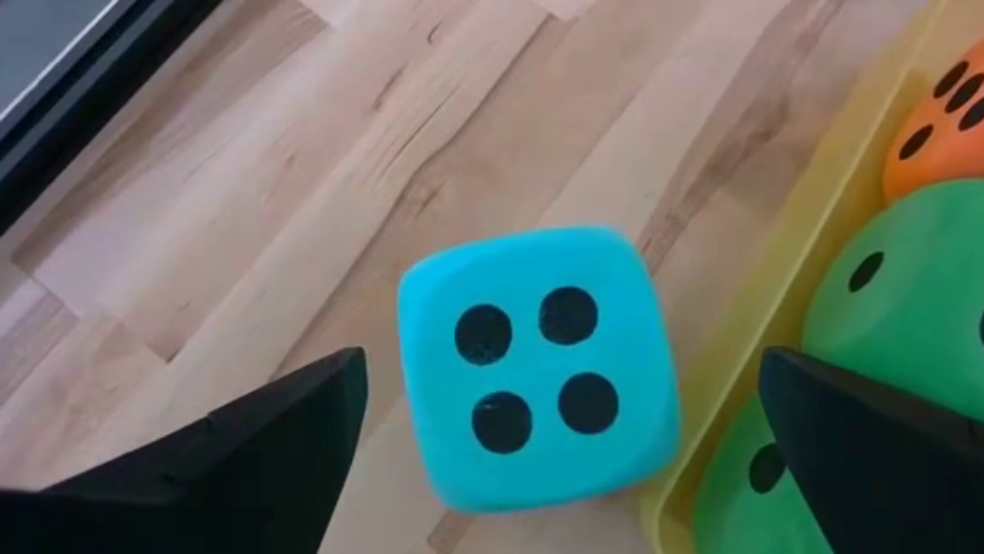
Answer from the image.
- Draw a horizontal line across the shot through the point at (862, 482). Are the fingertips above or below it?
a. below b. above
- b
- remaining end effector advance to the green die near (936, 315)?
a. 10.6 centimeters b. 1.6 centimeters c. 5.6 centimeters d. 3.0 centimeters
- c
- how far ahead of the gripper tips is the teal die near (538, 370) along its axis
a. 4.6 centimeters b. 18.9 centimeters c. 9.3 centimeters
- a
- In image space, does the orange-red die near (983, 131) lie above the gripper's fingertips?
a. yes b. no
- a
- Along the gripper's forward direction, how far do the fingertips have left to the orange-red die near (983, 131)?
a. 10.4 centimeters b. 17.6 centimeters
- a
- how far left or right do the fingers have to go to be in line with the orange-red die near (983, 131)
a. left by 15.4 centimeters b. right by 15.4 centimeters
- b
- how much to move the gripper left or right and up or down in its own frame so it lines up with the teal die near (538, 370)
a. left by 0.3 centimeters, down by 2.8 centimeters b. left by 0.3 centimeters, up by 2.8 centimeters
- a
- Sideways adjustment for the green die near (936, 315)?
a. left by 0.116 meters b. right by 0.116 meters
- b
